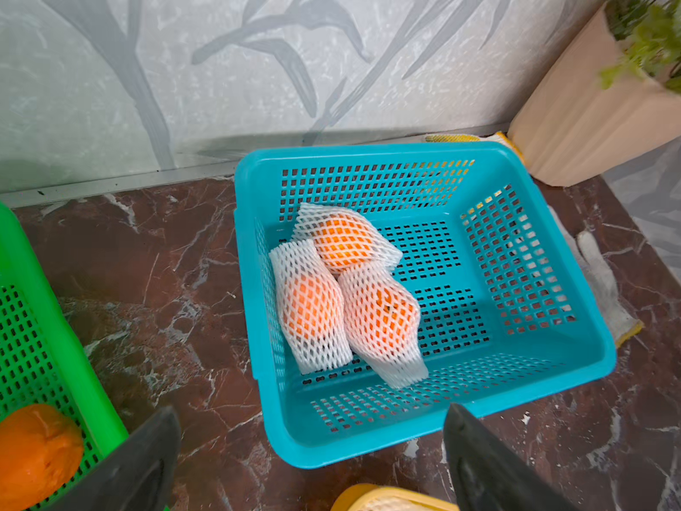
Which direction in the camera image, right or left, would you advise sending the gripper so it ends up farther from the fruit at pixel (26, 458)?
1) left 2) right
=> 2
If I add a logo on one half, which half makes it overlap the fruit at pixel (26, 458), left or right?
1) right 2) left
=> 2
